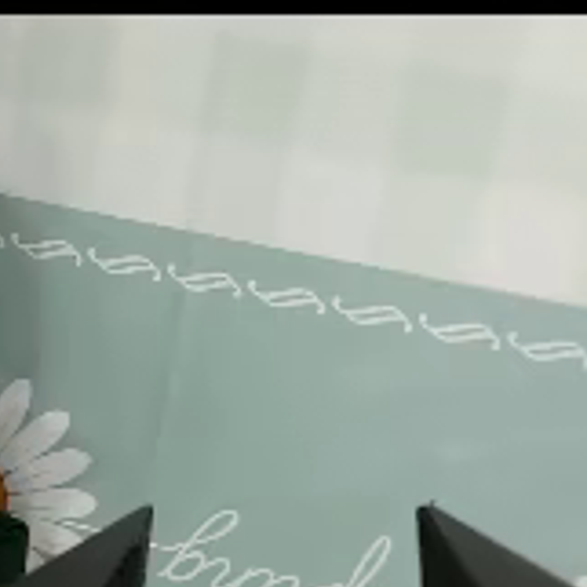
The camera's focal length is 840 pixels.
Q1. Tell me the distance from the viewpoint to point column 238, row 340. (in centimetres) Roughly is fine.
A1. 35cm

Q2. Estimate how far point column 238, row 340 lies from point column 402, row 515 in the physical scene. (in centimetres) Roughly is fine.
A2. 10cm

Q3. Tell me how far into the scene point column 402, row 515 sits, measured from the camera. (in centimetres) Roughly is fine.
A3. 34cm

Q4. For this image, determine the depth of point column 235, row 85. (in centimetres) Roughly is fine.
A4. 35cm

